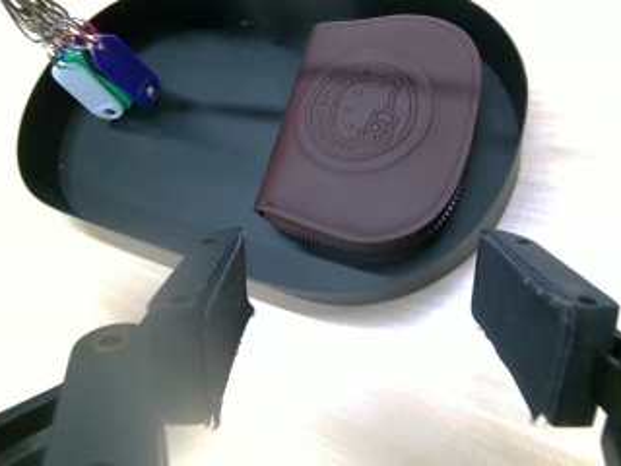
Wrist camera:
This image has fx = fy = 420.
Which has the lower depth value, the black oval tray at column 495, row 154 or the surface at column 130, row 140?
A) the black oval tray at column 495, row 154
B) the surface at column 130, row 140
A
Which has the lower depth value, the surface at column 540, row 346 or the surface at column 577, row 206?
A) the surface at column 540, row 346
B) the surface at column 577, row 206
A
Which has the lower depth value, the surface at column 169, row 325 or the surface at column 542, row 125?
A) the surface at column 542, row 125
B) the surface at column 169, row 325
B
How far from the camera would you say the surface at column 325, row 185 is?
A) 83 millimeters
B) 177 millimeters
C) 39 millimeters
B
